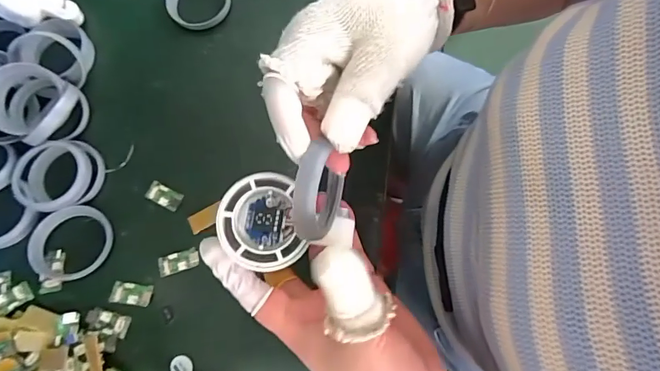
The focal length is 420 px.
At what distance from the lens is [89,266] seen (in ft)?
1.159

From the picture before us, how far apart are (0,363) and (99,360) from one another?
0.074 meters

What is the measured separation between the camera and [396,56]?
225 millimetres

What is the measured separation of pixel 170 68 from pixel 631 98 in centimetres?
36.3

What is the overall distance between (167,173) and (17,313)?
0.504 feet

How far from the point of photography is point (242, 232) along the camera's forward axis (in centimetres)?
25.6

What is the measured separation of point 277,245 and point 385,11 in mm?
147

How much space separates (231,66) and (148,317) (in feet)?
0.757

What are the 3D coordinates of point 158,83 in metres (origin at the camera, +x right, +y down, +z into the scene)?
(-0.160, -0.097, 0.393)

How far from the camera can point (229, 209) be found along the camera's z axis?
255mm

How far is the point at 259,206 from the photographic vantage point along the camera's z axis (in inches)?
10.17

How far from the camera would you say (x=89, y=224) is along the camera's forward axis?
366 millimetres

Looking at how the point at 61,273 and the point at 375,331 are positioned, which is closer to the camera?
the point at 375,331

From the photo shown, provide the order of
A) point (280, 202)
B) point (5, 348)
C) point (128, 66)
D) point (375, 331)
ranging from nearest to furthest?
point (375, 331), point (280, 202), point (5, 348), point (128, 66)

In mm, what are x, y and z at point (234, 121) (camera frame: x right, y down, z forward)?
(-89, -61, 392)

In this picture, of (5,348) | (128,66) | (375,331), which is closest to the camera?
(375,331)

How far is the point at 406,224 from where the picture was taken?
1.521 feet

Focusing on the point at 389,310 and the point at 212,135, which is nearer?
the point at 389,310

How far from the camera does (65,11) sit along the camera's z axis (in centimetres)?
38.6

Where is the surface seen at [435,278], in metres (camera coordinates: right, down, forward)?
(0.097, 0.084, 0.397)

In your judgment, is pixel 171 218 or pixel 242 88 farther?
pixel 242 88

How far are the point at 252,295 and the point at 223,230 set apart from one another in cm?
4.3

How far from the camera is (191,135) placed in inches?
15.14
